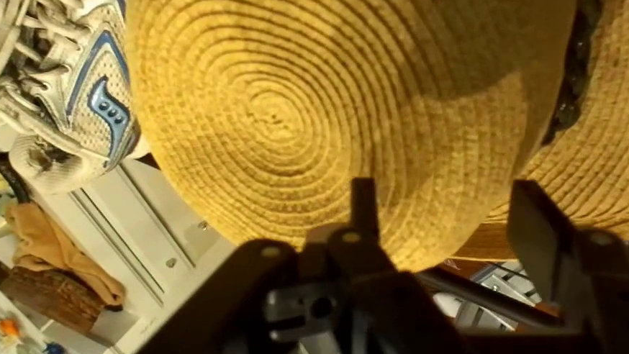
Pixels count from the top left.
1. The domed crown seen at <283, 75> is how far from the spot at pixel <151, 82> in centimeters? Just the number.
6.5
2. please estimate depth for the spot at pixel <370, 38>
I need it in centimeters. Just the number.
15.1
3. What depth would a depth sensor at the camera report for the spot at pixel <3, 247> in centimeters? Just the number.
208.9
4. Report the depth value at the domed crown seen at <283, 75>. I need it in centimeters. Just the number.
16.6
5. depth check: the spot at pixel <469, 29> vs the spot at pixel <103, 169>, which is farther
spot at pixel <103, 169>
